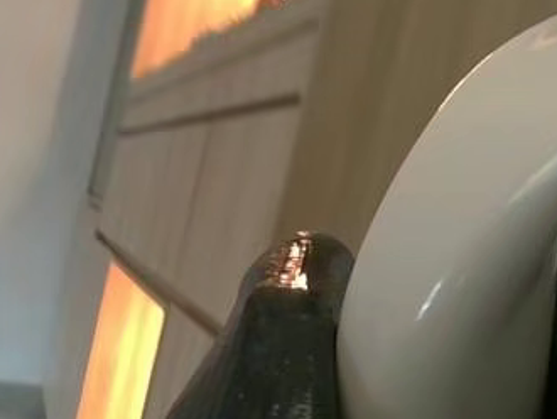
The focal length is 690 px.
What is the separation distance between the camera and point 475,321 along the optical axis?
0.183ft

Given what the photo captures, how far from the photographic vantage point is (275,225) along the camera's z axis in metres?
0.82

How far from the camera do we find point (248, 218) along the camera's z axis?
909mm

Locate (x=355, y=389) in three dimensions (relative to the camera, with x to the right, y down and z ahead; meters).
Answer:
(0.007, 0.017, 0.062)

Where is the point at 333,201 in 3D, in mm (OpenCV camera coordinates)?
(66, -8, 811)

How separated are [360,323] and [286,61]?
0.87m

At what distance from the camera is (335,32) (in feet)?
2.69

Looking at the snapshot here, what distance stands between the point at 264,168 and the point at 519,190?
0.84 metres

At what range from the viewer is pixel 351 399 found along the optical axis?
6.2 cm

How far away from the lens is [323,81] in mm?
818

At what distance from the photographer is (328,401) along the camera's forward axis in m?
0.06

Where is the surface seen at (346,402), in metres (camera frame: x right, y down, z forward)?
(0.006, 0.018, 0.063)

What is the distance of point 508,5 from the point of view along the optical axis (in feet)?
2.90

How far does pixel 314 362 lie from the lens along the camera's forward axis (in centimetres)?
6.4
